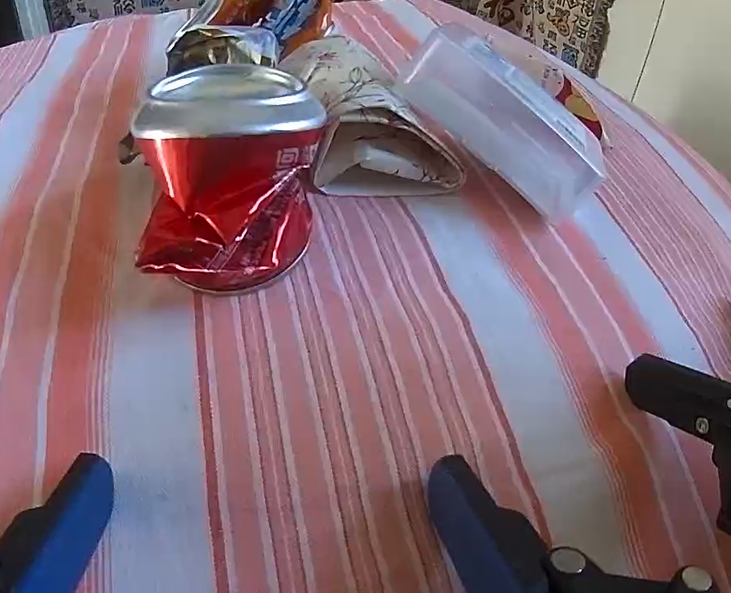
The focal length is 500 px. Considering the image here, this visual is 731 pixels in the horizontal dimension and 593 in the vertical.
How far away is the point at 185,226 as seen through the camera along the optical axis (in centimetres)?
11.5

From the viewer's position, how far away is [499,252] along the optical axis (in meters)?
0.18

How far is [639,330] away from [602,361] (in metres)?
0.03

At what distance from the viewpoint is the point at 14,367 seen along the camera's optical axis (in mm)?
118

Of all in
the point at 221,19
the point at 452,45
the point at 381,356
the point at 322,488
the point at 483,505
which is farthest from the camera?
the point at 221,19

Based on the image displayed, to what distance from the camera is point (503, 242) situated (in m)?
0.19

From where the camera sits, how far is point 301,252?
15.9 centimetres

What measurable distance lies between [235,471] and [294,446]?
0.053 ft

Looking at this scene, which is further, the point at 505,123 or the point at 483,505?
the point at 505,123

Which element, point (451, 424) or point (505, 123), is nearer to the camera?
point (451, 424)

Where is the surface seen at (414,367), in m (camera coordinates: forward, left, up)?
(0.142, -0.014, -0.020)

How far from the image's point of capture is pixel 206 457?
11.3 centimetres

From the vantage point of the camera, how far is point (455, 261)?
0.573 feet

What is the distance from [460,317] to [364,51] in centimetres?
12.5

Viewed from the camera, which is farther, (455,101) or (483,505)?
(455,101)

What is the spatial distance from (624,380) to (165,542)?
149mm

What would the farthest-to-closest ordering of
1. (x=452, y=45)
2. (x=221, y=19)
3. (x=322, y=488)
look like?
(x=221, y=19), (x=452, y=45), (x=322, y=488)

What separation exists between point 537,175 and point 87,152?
0.20 m

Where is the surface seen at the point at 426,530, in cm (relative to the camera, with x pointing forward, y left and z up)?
(11.0, -1.7, -5.6)

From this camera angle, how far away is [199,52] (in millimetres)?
181

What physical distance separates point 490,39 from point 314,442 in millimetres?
343

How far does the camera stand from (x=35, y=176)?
177 millimetres

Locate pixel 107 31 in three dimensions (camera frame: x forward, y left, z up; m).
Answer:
(0.302, 0.187, 0.211)
